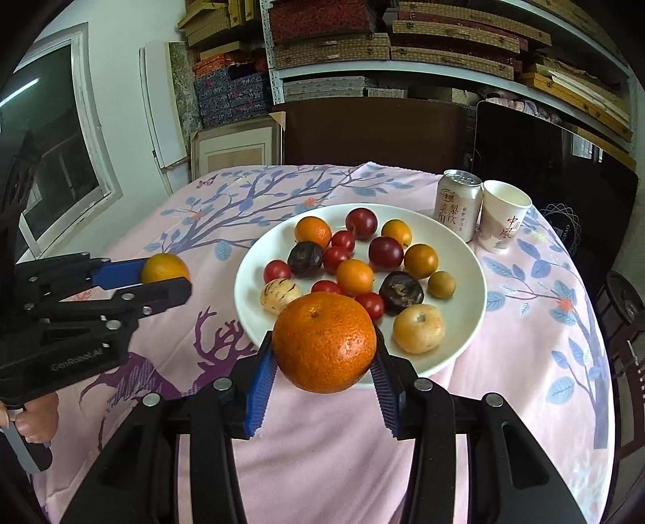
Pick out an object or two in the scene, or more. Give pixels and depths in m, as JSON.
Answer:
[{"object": "bright orange tangerine", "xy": [324, 343], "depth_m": 0.095}, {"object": "paper cup", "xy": [502, 215], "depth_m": 0.239}, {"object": "drink can", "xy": [458, 205], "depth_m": 0.267}, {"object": "pink tablecloth", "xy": [524, 362], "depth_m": 0.163}]

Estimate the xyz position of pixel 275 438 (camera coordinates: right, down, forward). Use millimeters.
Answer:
(-37, 125, 158)

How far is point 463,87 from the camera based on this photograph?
72.9cm

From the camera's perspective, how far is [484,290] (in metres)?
0.198

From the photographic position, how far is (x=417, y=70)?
2.271ft

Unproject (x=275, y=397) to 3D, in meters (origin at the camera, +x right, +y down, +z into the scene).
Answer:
(-0.040, 0.100, 0.184)

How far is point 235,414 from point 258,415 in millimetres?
11

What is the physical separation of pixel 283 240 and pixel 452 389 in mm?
250

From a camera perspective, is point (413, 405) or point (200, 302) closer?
point (413, 405)

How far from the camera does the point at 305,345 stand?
0.315ft

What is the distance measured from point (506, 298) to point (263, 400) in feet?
0.871

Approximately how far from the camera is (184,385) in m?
0.192

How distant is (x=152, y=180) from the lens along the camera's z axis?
109.6cm

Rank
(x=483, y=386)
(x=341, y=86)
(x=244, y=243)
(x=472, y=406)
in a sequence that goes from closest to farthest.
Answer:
1. (x=472, y=406)
2. (x=483, y=386)
3. (x=244, y=243)
4. (x=341, y=86)

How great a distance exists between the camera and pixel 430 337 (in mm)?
174

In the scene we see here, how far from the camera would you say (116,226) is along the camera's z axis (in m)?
0.957

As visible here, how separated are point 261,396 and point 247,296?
0.533 feet

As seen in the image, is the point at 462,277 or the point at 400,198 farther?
the point at 400,198
